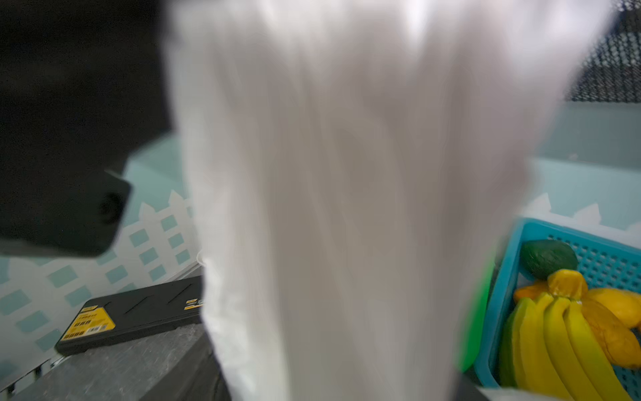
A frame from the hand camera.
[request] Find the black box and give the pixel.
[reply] column 132, row 313
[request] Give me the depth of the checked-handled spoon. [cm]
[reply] This image doesn't seem to have a checked-handled spoon in it.
